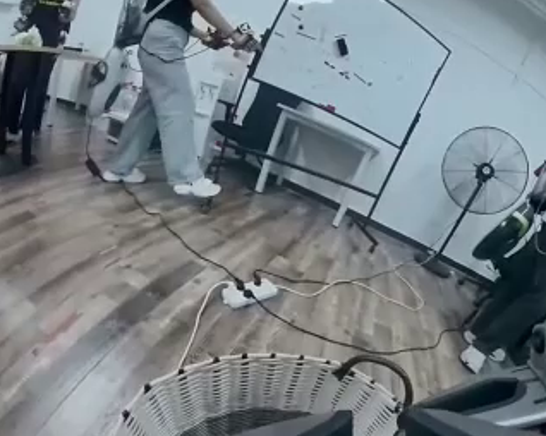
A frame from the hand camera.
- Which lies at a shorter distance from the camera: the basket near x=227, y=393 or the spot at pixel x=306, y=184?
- I'd say the basket near x=227, y=393.
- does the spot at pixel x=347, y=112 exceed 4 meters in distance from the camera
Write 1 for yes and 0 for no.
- 0
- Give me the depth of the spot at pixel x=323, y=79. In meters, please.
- The depth is 1.520 meters.
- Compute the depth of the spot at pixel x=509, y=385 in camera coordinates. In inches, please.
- About 4.0 inches.
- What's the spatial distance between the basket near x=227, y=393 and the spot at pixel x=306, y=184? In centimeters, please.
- approx 262.8 centimeters
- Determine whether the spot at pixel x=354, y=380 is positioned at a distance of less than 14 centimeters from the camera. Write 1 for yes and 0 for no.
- 0
